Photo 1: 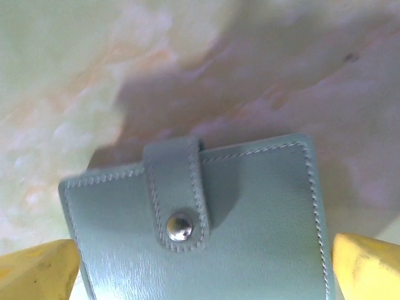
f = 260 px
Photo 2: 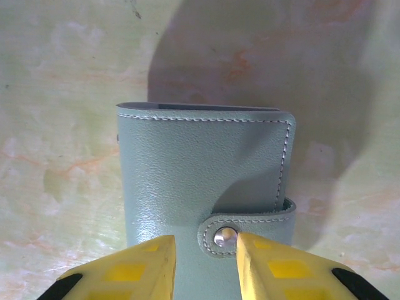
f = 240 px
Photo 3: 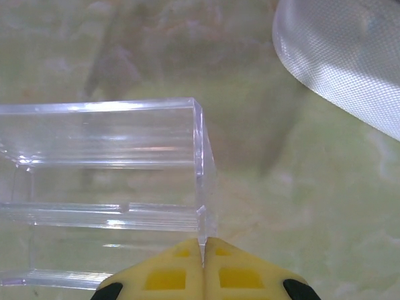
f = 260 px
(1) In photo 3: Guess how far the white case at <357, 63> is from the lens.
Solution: around 4.1 inches
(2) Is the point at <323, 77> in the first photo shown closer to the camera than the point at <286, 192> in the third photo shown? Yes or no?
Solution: yes
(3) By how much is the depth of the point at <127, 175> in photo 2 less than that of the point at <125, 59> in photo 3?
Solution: 2.2 inches
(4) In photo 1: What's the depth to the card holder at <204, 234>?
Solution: around 3.8 inches
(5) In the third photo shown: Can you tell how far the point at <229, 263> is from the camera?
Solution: around 2.9 inches
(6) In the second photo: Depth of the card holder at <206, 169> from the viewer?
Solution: around 3.8 inches
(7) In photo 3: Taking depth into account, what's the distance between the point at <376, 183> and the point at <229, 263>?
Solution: around 4.7 inches
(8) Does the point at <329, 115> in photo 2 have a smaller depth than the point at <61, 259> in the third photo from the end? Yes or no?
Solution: no
